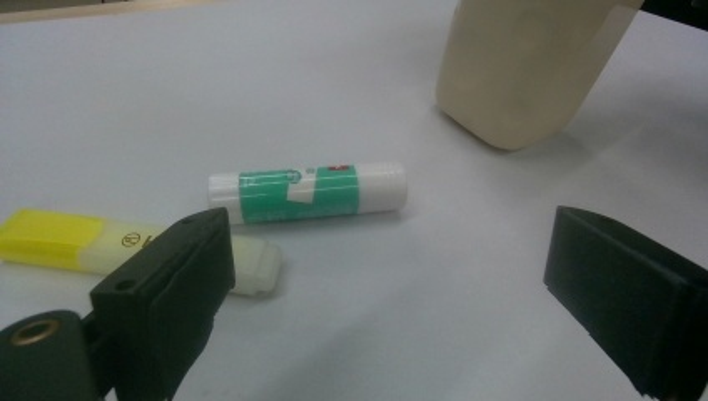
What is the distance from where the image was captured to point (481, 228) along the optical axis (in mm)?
198

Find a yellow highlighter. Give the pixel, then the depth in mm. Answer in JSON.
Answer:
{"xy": [84, 243], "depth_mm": 155}

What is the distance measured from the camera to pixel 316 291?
0.164m

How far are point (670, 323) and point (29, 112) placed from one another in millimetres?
327

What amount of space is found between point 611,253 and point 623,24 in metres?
0.195

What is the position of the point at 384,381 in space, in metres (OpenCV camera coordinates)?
(0.012, 0.070, 0.140)

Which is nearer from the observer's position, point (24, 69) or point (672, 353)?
point (672, 353)

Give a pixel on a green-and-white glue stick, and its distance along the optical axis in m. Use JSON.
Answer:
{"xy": [308, 192], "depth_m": 0.175}

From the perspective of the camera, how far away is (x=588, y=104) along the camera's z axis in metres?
0.300

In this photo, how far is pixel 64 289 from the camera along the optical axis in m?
0.155

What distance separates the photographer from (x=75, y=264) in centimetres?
15.4

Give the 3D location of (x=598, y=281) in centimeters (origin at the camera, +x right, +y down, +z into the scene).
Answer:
(5.2, 1.7, 7.6)

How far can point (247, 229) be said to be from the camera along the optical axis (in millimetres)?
185

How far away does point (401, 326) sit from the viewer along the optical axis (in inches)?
6.15

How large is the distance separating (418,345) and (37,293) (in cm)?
16.3

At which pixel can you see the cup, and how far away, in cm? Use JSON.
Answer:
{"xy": [526, 67], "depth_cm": 19.7}

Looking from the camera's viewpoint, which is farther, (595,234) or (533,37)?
(533,37)

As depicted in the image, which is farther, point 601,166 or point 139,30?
point 139,30

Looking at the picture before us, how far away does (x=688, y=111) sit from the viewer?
30.7 cm

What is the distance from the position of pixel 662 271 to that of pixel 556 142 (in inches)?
8.80
